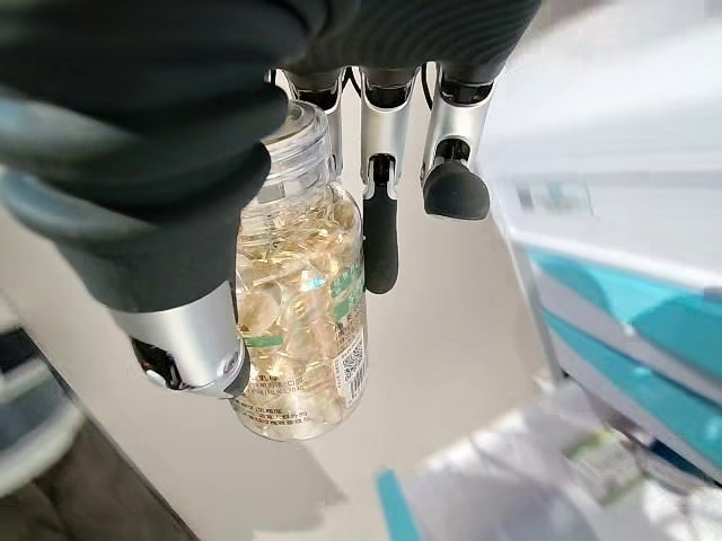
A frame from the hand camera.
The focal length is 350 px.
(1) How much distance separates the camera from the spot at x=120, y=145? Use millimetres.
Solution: around 45 mm
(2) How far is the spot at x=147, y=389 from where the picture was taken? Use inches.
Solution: around 24 in
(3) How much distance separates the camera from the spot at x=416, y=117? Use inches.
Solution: around 22 in
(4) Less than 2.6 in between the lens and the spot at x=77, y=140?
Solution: yes
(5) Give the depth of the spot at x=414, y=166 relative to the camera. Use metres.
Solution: around 0.57 m
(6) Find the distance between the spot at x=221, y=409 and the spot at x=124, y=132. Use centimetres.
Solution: around 70 cm
